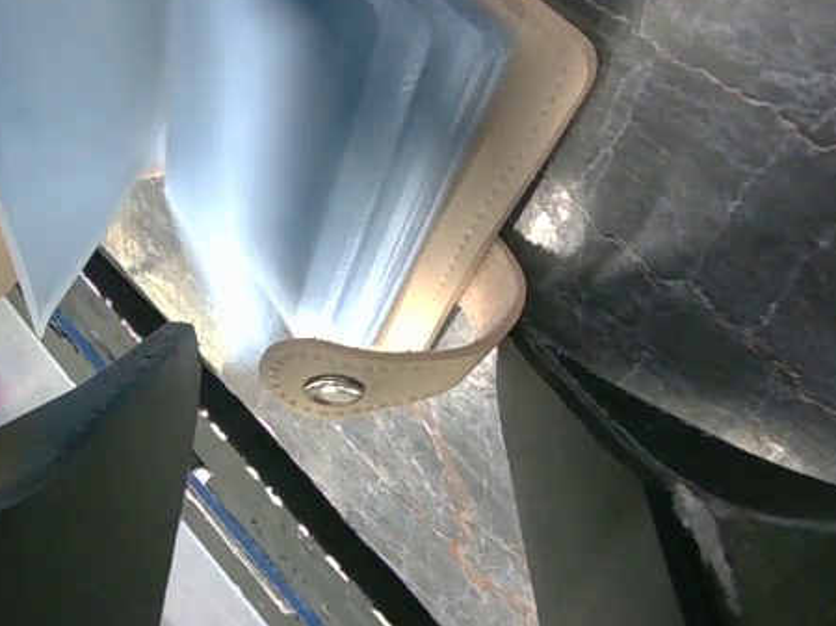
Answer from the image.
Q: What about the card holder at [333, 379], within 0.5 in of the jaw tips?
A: no
